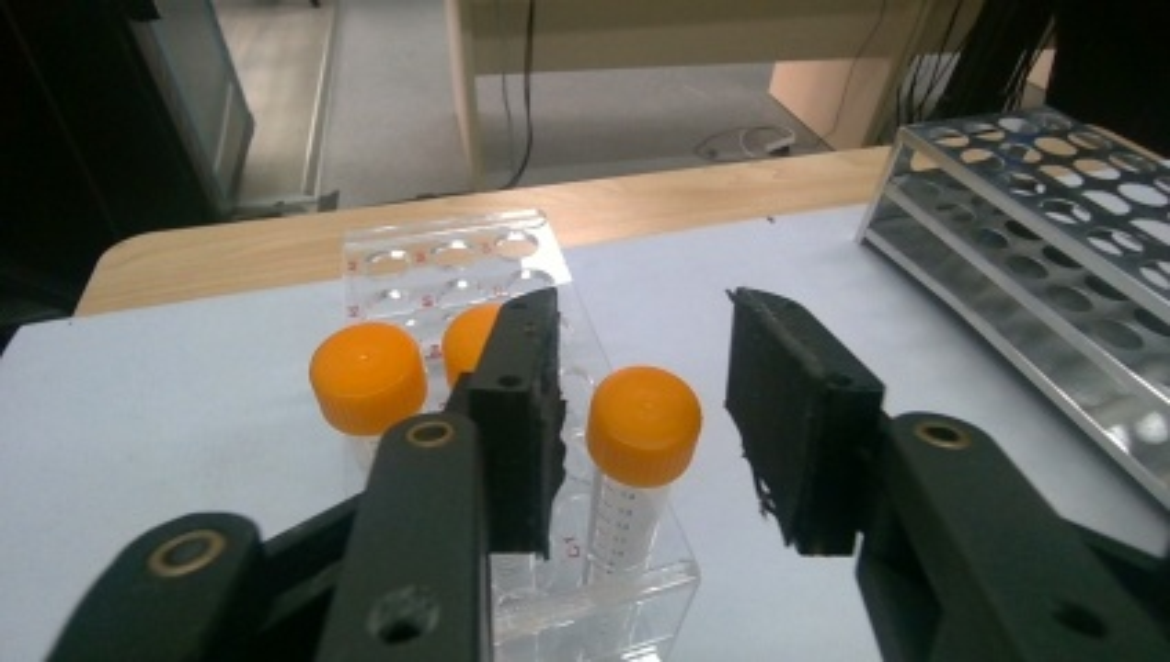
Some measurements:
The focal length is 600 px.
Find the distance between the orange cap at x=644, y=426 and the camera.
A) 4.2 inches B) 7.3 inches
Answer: A
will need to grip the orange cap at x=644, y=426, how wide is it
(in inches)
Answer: 0.8 inches
